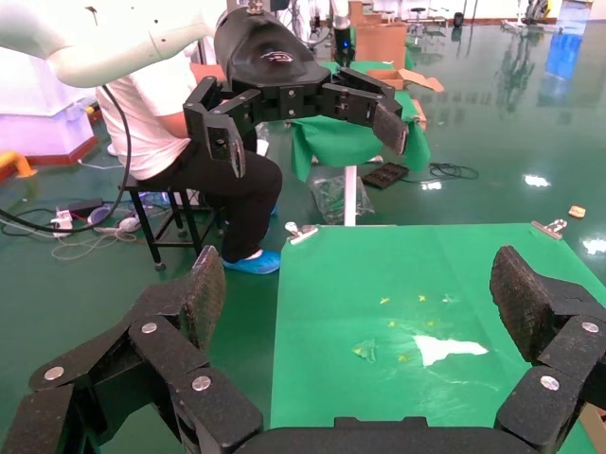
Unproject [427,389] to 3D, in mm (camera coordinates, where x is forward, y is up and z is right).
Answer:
(571, -230, 177)

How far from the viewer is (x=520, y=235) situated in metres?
0.87

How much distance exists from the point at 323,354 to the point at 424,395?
0.16m

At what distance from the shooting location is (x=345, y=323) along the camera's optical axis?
0.69m

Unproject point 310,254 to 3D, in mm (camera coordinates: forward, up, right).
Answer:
(852, -58, 16)

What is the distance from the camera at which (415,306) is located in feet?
2.33

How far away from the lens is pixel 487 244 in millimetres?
851

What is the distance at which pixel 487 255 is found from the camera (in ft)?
2.68

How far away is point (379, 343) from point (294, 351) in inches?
5.33

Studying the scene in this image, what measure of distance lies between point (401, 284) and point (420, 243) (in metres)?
0.14

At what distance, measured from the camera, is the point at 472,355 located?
61.1cm

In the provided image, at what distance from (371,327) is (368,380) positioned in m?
0.10

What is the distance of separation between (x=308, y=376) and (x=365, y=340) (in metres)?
0.11

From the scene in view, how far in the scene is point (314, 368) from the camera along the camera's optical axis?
2.032 feet

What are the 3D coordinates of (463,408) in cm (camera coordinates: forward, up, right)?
(54.0, -24.5, 21.7)

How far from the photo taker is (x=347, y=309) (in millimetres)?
719

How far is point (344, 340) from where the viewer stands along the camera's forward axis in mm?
662

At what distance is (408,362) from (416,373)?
2.1 cm
